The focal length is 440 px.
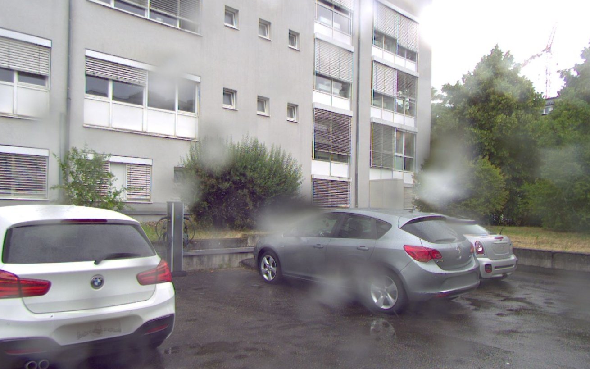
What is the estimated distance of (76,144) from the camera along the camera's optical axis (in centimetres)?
1305

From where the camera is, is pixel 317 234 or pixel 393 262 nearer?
pixel 393 262

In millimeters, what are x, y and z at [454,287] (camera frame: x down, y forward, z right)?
(1430, 6509, 2269)

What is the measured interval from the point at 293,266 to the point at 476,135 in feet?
93.2

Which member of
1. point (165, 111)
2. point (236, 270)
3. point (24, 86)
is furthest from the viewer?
point (165, 111)

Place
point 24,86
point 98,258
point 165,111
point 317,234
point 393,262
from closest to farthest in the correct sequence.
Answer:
1. point 98,258
2. point 393,262
3. point 317,234
4. point 24,86
5. point 165,111

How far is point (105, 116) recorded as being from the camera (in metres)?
13.9

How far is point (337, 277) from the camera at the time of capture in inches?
284

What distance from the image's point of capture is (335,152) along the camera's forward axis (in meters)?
22.8

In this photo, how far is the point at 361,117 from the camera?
76.0 ft

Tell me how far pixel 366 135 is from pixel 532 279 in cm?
1445

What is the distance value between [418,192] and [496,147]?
14.6m

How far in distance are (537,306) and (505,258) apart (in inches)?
71.0

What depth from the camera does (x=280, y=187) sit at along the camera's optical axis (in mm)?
12113

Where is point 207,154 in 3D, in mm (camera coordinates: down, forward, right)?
(-755, 11575, -2323)

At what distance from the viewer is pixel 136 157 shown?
1445cm

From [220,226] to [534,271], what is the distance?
7.57 m

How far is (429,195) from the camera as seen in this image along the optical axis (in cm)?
2120

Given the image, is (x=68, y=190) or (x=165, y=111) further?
(x=165, y=111)

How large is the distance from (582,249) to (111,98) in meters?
13.2

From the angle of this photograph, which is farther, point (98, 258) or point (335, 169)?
point (335, 169)

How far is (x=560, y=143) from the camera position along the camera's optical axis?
18.0m

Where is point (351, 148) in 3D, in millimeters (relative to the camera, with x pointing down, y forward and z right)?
(-1714, 22529, 2802)
